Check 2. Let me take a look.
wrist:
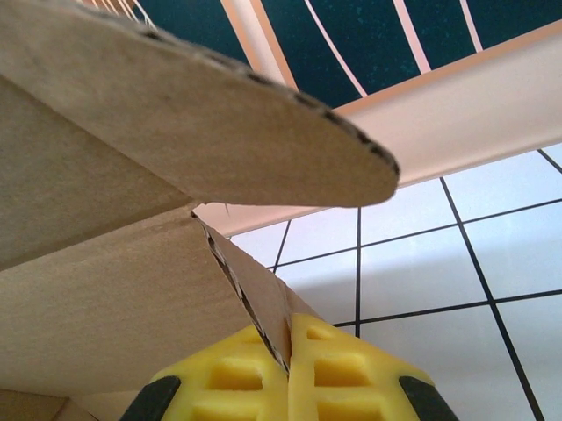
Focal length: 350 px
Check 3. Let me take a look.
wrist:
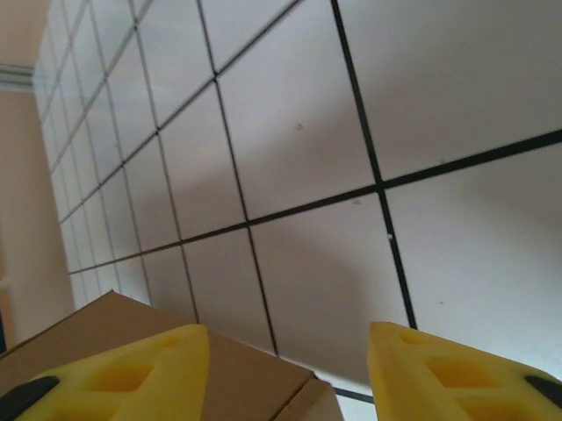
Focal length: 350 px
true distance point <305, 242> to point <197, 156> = 12 centimetres
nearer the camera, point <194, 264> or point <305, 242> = point <305, 242>
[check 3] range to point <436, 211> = 13 centimetres
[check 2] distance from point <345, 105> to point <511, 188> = 20 centimetres
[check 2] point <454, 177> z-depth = 39 centimetres
